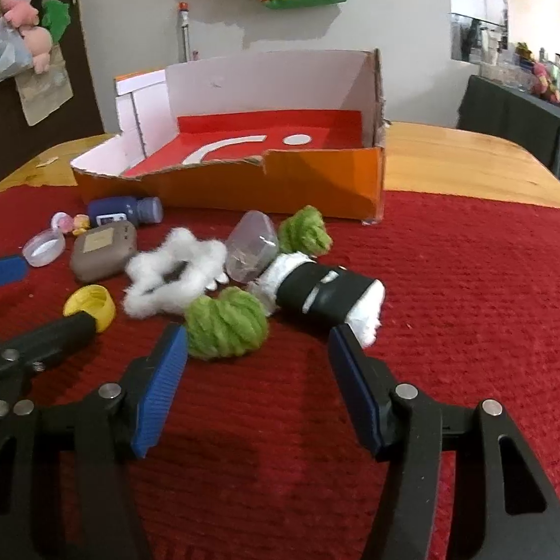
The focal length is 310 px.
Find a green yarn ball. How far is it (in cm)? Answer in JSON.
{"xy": [226, 326], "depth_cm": 12.5}
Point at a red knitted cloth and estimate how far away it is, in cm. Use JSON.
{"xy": [259, 477], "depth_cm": 9.0}
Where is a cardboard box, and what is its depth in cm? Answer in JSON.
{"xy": [209, 133], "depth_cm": 39.0}
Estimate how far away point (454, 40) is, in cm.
86.3
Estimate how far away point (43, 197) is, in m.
0.327
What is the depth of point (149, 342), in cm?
14.5
